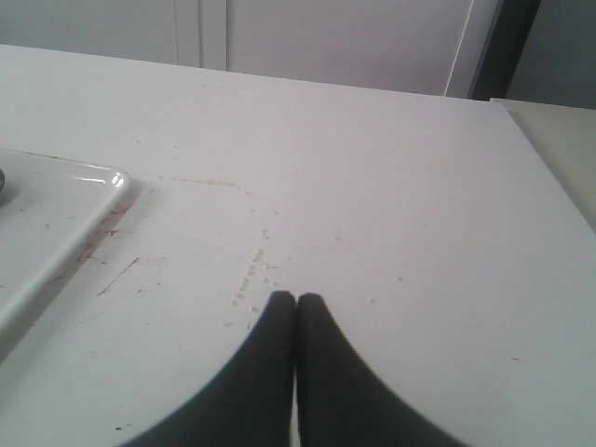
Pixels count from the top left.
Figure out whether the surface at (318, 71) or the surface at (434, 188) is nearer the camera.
the surface at (434, 188)
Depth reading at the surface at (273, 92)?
roughly 65.6 centimetres
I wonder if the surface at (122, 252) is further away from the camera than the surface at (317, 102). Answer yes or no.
no
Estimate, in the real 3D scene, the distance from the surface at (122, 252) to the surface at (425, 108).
roughly 45.6 centimetres
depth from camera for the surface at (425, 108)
roughly 64.2 centimetres
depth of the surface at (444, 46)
roughly 73.8 centimetres
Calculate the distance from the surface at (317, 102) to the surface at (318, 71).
roughly 17.9 centimetres
